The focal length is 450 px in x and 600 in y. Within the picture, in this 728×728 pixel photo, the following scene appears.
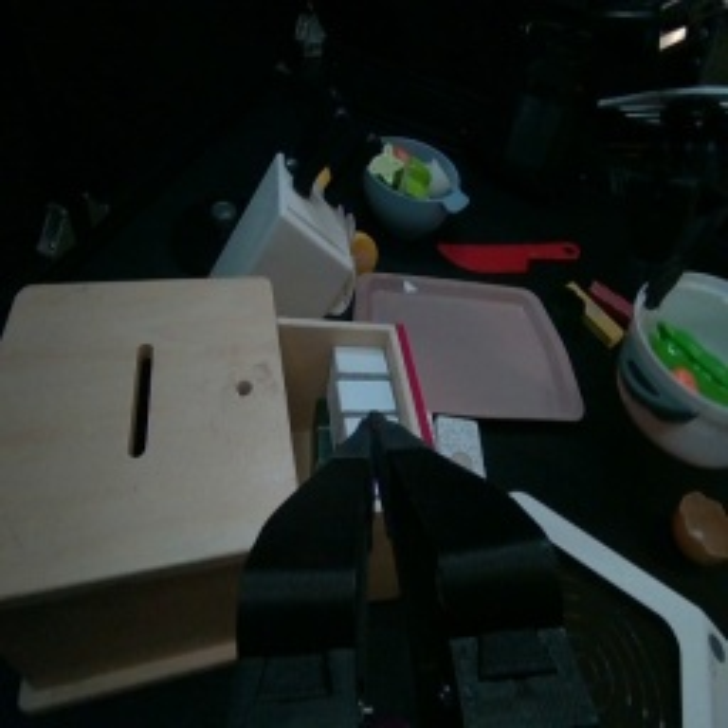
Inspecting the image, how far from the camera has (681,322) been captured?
1.484ft

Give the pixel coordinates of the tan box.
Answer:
(143, 427)

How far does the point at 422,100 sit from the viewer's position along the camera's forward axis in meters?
0.86

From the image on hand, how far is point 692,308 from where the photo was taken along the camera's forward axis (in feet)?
1.47

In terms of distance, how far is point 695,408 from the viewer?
35.8cm

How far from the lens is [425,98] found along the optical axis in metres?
0.86

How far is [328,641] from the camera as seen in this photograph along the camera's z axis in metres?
0.06
